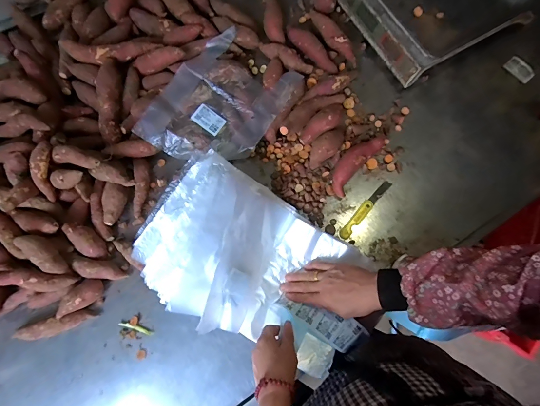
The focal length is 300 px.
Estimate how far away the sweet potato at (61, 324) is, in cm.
52.4
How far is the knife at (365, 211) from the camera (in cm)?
58.0
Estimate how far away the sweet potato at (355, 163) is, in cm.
58.7
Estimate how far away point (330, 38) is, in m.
0.641
